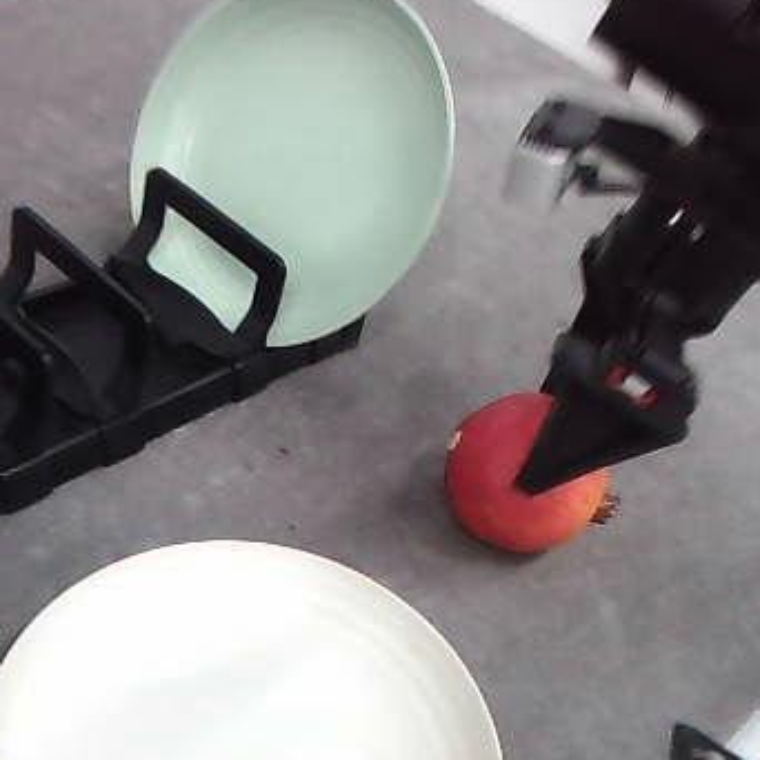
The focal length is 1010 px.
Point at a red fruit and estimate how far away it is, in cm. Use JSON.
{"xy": [492, 441], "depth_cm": 49.2}
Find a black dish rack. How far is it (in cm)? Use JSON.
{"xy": [18, 390], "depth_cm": 50.8}
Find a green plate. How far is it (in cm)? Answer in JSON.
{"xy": [298, 105], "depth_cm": 58.3}
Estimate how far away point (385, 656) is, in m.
0.455
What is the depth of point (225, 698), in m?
0.429
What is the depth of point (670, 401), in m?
0.417
